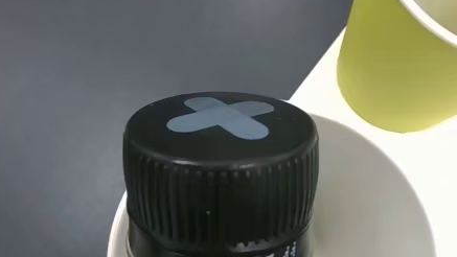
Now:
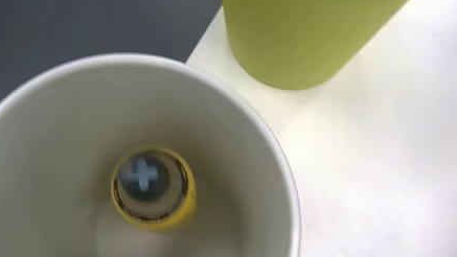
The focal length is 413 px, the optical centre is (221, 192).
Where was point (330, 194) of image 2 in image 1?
hidden
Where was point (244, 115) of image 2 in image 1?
[398, 177]
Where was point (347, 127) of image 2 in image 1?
[449, 176]
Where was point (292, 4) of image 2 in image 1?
[441, 67]
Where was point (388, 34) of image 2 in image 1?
out of view
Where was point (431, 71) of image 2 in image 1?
out of view
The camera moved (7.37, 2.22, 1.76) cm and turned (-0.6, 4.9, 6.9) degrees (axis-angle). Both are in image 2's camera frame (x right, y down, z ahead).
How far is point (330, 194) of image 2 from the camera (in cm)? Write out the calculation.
Same point in image 1: hidden, so can't triangulate
Estimated depth ≈ 47.4 cm
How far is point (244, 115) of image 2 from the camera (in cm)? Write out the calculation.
Same point in image 1: (398, 177)
Lens distortion: small
Corrected for the turn = (398, 177) rotated by (0.6, -4.9, -6.9) degrees = (355, 155)
Disparity in x = 355 - 244 = 111 px
Pixels from centre = 355 - 221 = 134 px
Depth = (focal length × move right - pixels from centre × move ahead) / disparity = (413 × 7.37 - 134 × 1.76) / 111 = (3043.81 - 235.84) / 111 = 2807.97 / 111 = 25.3 cm
